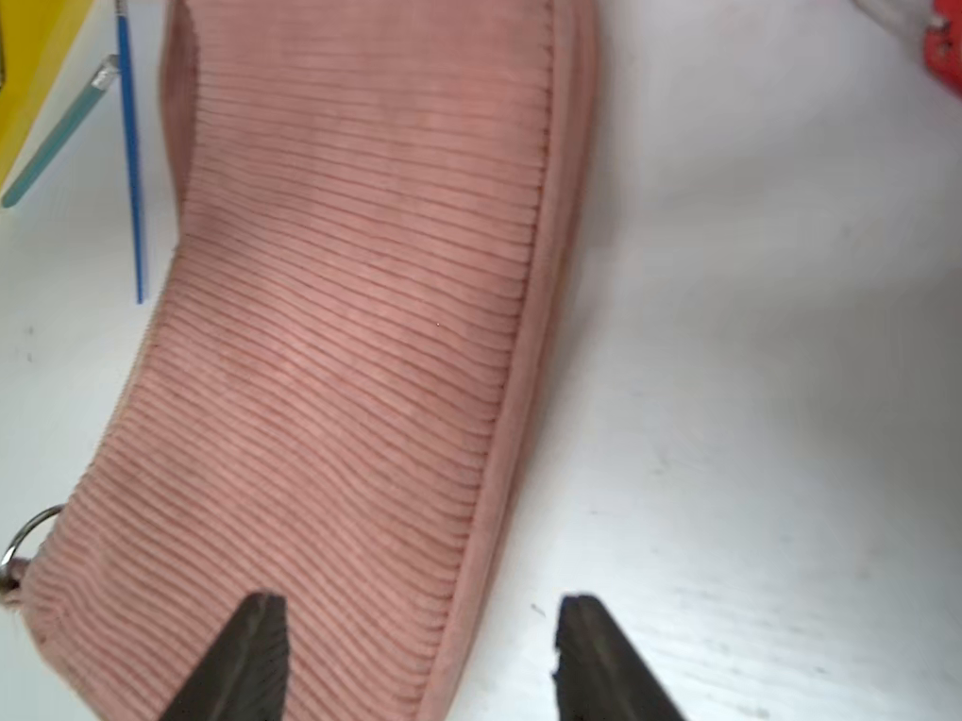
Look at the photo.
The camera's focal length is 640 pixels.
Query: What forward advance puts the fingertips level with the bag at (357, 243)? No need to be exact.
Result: 8 centimeters
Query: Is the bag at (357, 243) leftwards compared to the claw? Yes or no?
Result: yes
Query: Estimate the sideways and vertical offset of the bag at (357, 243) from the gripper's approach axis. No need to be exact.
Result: 1 centimeter to the left, then 2 centimeters up
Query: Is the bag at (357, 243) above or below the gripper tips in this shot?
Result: above
